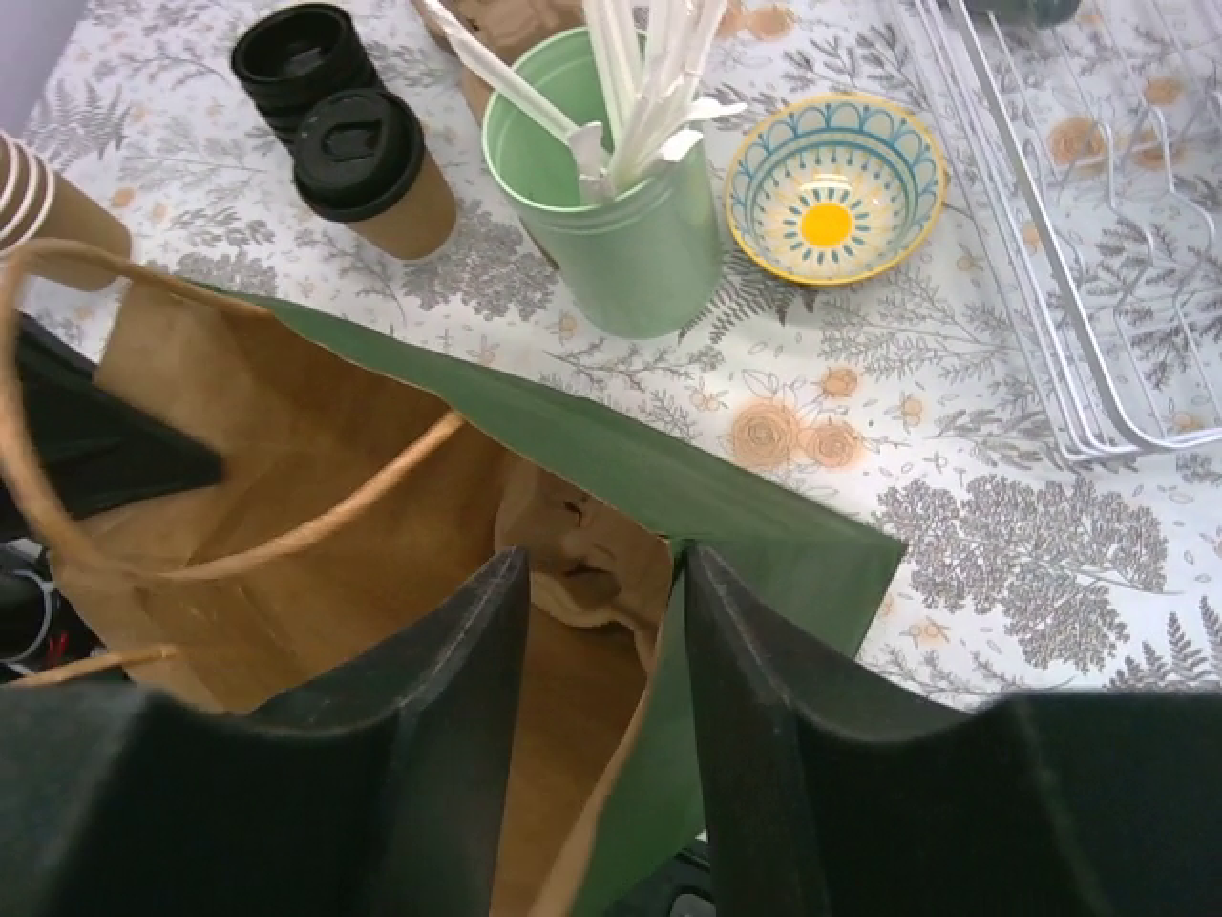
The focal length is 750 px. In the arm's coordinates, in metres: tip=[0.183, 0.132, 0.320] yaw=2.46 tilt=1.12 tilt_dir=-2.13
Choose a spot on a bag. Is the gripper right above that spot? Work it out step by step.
Bag: at (222, 568)
Spot straight below the gripper: (737, 616)
Gap right in the image ≈ -0.162 m
Gap up in the image ≈ 0.010 m
Image right, in the arm's axes = (cos(yaw), sin(yaw)) = (cos(2.46), sin(2.46)) = (-0.777, 0.630)
Image up, in the arm's axes = (-sin(yaw), cos(yaw)) = (-0.630, -0.777)
Move = gap right × image right + gap up × image up = -0.162 × (-0.777, 0.630) + 0.010 × (-0.630, -0.777) = (0.120, -0.110) m
New position = tip + move = (0.183, 0.132) + (0.120, -0.110) = (0.303, 0.022) m
Distance to move = √(0.120² + (-0.110)²) = 0.163 m
Lined up (within 0.02 m)? 0.163 ≥ 0.02, so no
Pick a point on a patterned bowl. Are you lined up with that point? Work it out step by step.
Patterned bowl: at (837, 182)
Spot straight below the gripper: (737, 616)
Gap right in the image ≈ 0.074 m
Gap up in the image ≈ 0.269 m
Image right, in the arm's axes = (cos(yaw), sin(yaw)) = (cos(2.46), sin(2.46)) = (-0.777, 0.630)
Image up, in the arm's axes = (-sin(yaw), cos(yaw)) = (-0.630, -0.777)
Move = gap right × image right + gap up × image up = 0.074 × (-0.777, 0.630) + 0.269 × (-0.630, -0.777) = (-0.227, -0.162) m
New position = tip + move = (0.183, 0.132) + (-0.227, -0.162) = (-0.044, -0.030) m
Distance to move = √((-0.227)² + (-0.162)²) = 0.279 m
Lined up (within 0.02 m)? 0.279 ≥ 0.02, so no
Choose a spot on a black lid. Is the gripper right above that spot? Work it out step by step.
Black lid: at (358, 148)
Spot straight below the gripper: (737, 616)
Gap right in the image ≈ -0.209 m
Gap up in the image ≈ 0.276 m
Image right, in the arm's axes = (cos(yaw), sin(yaw)) = (cos(2.46), sin(2.46)) = (-0.777, 0.630)
Image up, in the arm's axes = (-sin(yaw), cos(yaw)) = (-0.630, -0.777)
Move = gap right × image right + gap up × image up = -0.209 × (-0.777, 0.630) + 0.276 × (-0.630, -0.777) = (-0.011, -0.346) m
New position = tip + move = (0.183, 0.132) + (-0.011, -0.346) = (0.172, -0.214) m
Distance to move = √((-0.011)² + (-0.346)²) = 0.346 m
Lined up (within 0.02 m)? 0.346 ≥ 0.02, so no
